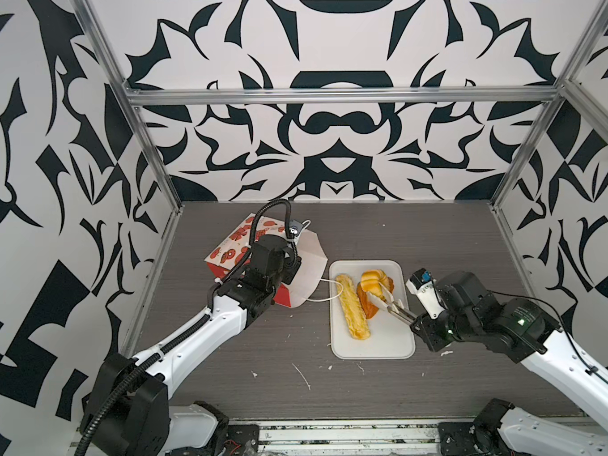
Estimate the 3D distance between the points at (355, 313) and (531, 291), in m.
0.577
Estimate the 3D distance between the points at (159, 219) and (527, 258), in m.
1.222
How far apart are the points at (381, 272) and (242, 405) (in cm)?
47.3
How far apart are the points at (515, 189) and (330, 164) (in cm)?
65.2
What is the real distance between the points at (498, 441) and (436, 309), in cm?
27.9
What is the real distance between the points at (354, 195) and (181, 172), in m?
0.616
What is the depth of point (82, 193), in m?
0.803
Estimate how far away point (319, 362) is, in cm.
86.9
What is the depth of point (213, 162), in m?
1.147
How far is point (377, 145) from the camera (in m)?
1.101
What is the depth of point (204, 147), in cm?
109.9
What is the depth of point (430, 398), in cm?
82.1
